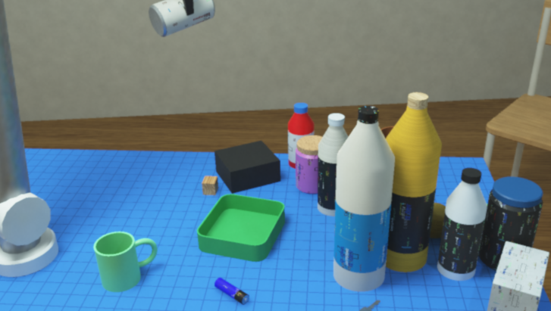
the depth at the box at pixel <517, 287>? Tell me briefly.
About 0.856 m.
Range to the can at pixel <176, 13>? Tell me briefly.
1.156 m or so.
Say how far the box at pixel <517, 287> is from the bottle at pixel <412, 185>. Tell me briefly.
Close to 0.213 m.
How much more remote from the camera is the spot at pixel <258, 153> than the bottle at pixel <412, 185>? Tell me briefly.
0.359 m, approximately.
Figure out whether the spot at pixel <290, 133> or the jar at pixel <510, 217> is nearer the camera. Tell me briefly.
The closer one is the jar at pixel <510, 217>.
the depth at the spot at pixel <215, 256>? Tell me briefly.
About 1.058 m.
distance camera the spot at pixel <29, 263>
Tell me briefly.
That's 1.013 m.
